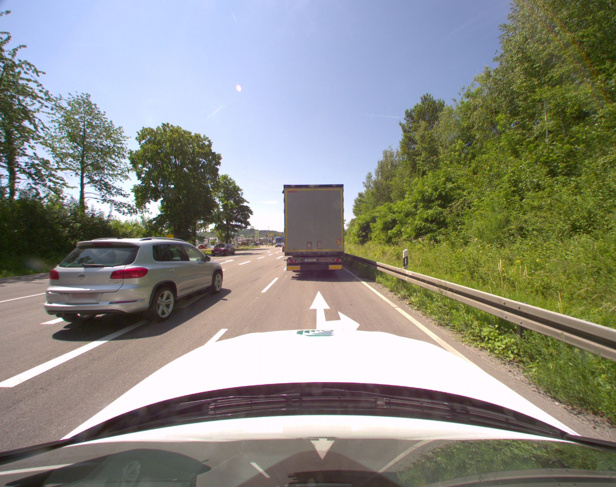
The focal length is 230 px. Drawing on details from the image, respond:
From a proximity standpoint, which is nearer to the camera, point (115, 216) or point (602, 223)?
point (602, 223)

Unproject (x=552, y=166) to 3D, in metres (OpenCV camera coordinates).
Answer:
(9.84, -3.05, 9.46)

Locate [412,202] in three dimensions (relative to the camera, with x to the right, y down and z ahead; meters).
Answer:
(6.97, -2.74, 16.00)

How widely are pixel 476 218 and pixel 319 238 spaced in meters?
7.56

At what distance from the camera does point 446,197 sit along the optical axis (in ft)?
47.3

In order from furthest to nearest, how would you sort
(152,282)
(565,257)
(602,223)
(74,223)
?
(74,223), (602,223), (565,257), (152,282)

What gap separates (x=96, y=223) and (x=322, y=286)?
1080 inches

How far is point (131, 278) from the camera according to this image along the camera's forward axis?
3.89 metres

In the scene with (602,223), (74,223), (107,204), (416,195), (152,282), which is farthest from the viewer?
(107,204)

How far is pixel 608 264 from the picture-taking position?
494cm

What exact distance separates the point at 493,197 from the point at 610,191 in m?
3.73

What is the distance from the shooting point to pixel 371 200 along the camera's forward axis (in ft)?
122

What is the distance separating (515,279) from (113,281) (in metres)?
8.82

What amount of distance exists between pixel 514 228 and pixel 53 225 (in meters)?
30.5

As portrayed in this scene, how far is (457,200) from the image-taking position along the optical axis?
13.0m

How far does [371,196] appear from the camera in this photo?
3567cm

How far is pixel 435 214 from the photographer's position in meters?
13.2

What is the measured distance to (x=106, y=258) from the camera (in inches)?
142

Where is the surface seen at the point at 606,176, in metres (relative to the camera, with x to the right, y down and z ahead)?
(8.52, -1.86, 6.66)

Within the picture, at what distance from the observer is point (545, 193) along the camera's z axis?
773 centimetres

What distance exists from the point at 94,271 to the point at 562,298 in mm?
8475

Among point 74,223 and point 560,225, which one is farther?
point 74,223

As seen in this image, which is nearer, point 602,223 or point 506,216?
point 602,223
